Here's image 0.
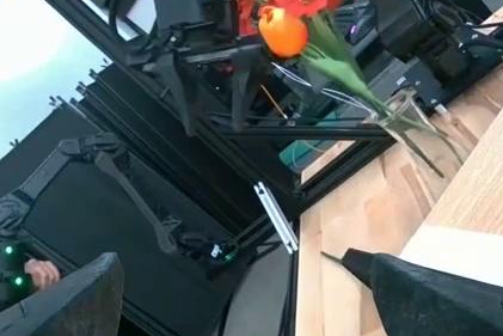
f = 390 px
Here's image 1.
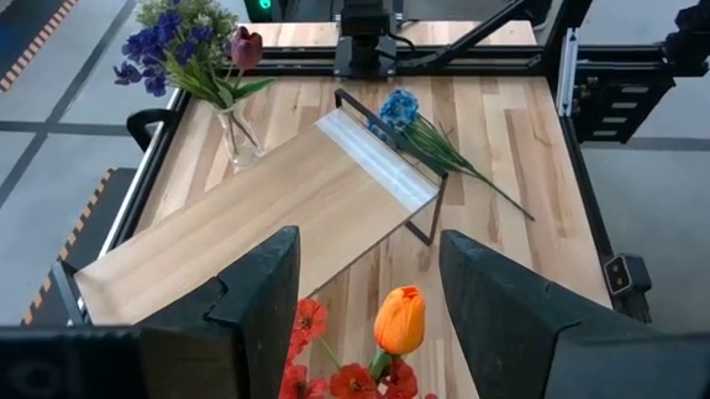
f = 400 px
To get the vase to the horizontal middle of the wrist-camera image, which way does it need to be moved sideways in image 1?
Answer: right
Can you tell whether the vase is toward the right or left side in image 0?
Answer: right
